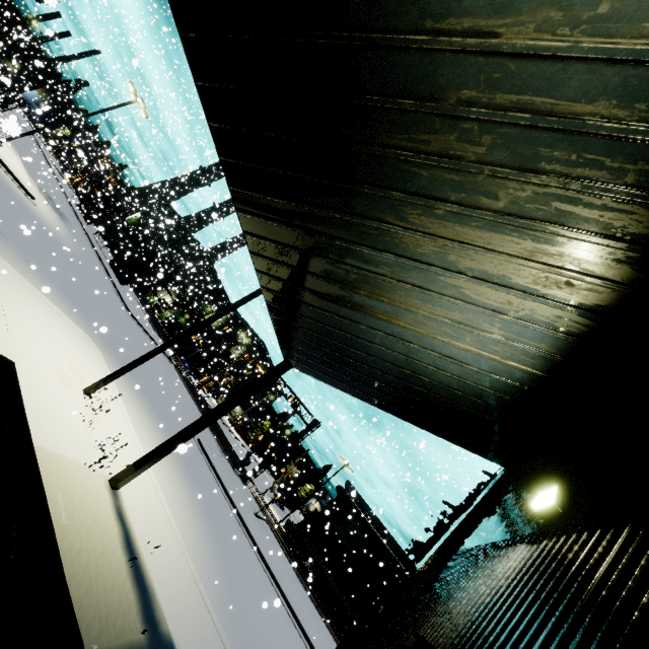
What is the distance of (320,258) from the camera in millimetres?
5504

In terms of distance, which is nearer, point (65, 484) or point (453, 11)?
point (453, 11)

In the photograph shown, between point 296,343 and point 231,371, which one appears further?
point 231,371

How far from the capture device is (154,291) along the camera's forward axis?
61.6m

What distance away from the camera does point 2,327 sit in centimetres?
782

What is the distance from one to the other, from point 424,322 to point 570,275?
2147mm

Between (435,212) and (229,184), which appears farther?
(229,184)

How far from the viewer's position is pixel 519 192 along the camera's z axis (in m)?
3.27

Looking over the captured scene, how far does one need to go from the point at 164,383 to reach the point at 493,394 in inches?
1008

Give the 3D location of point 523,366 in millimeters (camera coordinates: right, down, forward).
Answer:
(3078, 650, 5012)

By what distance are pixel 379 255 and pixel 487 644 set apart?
418 centimetres

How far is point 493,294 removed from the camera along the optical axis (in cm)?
432

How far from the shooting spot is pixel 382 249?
15.4 feet

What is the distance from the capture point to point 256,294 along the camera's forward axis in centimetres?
1179

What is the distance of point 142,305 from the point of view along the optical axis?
46.7 m

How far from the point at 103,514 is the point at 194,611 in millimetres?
3410

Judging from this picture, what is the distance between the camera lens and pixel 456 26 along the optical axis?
8.61 ft

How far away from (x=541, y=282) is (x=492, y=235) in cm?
84

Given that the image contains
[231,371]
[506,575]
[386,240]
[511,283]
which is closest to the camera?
[506,575]

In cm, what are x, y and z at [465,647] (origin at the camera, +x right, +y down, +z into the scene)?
(115, 264, 265)

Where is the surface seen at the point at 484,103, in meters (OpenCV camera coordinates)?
(1.43, -1.97, 2.90)

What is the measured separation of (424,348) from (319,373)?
3.86m

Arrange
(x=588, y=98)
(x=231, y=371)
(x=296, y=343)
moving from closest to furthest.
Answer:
(x=588, y=98)
(x=296, y=343)
(x=231, y=371)
